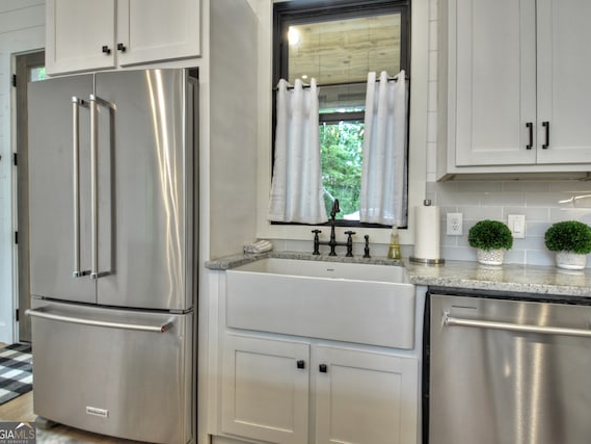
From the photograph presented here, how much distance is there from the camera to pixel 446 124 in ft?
5.14

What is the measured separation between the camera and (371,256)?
1.94 metres

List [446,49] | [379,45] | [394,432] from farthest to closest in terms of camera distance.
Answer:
[379,45]
[446,49]
[394,432]

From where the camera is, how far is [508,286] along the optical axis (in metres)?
1.19

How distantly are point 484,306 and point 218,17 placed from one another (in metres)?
1.79

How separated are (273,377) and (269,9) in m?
2.18

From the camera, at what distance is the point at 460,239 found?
1793mm

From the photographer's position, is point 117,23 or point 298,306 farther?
point 117,23

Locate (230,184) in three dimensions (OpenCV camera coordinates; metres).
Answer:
(-0.36, -0.21, 1.80)

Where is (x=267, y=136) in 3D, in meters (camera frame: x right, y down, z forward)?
(-0.18, -0.56, 2.14)

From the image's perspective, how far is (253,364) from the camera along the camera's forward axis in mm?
1496

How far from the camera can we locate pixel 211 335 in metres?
1.57

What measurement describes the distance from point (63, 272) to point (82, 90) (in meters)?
0.90

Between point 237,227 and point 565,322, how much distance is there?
4.99ft

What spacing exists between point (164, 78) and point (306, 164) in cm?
92

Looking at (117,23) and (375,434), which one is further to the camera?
(117,23)

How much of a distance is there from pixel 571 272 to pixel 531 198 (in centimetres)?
42

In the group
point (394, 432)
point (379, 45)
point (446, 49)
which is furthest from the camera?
point (379, 45)

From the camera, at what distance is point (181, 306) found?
1522 mm

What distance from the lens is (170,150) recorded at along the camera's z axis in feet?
4.93

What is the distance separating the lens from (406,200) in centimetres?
192

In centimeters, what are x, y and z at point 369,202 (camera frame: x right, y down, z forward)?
(44, -12, 195)

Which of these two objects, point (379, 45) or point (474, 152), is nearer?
point (474, 152)
